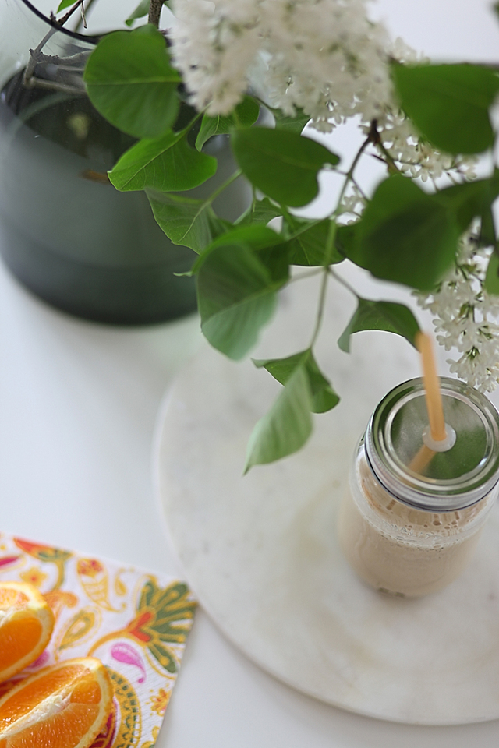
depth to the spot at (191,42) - 418 millimeters
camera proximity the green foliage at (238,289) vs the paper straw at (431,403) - the green foliage
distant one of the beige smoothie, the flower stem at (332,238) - the beige smoothie
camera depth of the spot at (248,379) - 830 millimeters
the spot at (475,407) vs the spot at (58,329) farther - the spot at (58,329)
